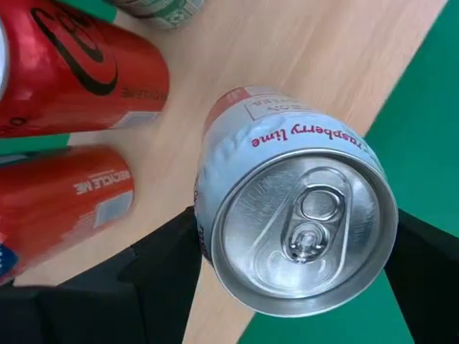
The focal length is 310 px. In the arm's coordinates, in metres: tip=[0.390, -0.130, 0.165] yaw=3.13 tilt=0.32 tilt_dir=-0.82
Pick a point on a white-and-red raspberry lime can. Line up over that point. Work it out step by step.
White-and-red raspberry lime can: at (297, 225)
Where the gripper would land: (297, 224)
Gap right in the picture ≈ 0.003 m
Gap up in the picture ≈ 0.006 m
Picture right, in the arm's axes = (cos(yaw), sin(yaw)) = (cos(3.13), sin(3.13)) = (-1.000, 0.012)
Picture up, in the arm's axes = (-sin(yaw), cos(yaw)) = (-0.012, -1.000)
Move = gap right * picture right + gap up * picture up = 0.003 * (-1.000, 0.012) + 0.006 * (-0.012, -1.000) = (-0.003, -0.006) m
Target = tip + move = (0.390, -0.130) + (-0.003, -0.006) = (0.387, -0.136) m
Length of the move = sqrt((-0.003)^2 + (-0.006)^2) = 0.007 m
Lined up to begin with (within 0.02 m)? 0.007 < 0.02, so yes
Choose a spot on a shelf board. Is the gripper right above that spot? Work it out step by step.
Shelf board: at (347, 57)
Where the gripper would land: (297, 224)
Gap right in the picture ≈ 0.017 m
Gap up in the picture ≈ 0.080 m
Picture right, in the arm's axes = (cos(yaw), sin(yaw)) = (cos(3.13), sin(3.13)) = (-1.000, 0.012)
Picture up, in the arm's axes = (-sin(yaw), cos(yaw)) = (-0.012, -1.000)
Move = gap right * picture right + gap up * picture up = 0.017 * (-1.000, 0.012) + 0.080 * (-0.012, -1.000) = (-0.018, -0.080) m
Target = tip + move = (0.390, -0.130) + (-0.018, -0.080) = (0.372, -0.210) m
Length of the move = sqrt((-0.018)^2 + (-0.080)^2) = 0.082 m
Lined up (within 0.02 m)? 0.082 >= 0.02, so no
